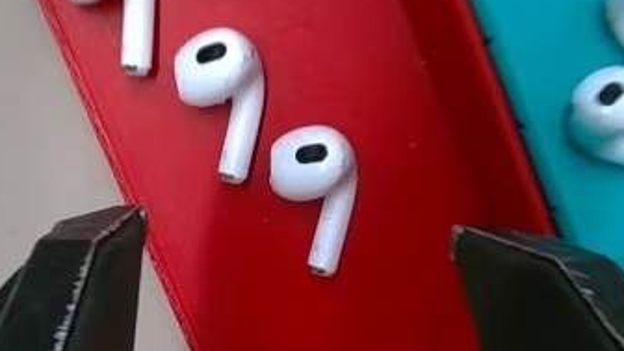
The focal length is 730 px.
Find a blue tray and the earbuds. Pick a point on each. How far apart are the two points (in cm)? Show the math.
Blue tray: pixel (552, 0), depth: about 15.3 cm
Earbuds: pixel (223, 84), depth: about 14.3 cm
Difference in the image plane: about 7.2 cm
Depth difference = 15.3 - 14.3 = 1.0 cm
Straight-line distance = sqrt(difference in the image plane^2 + depth difference^2) = sqrt(7.2^2 + 1.0^2) = 7.3 cm
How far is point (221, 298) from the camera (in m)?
0.15
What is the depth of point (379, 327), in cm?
15.6
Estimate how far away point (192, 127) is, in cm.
15.3
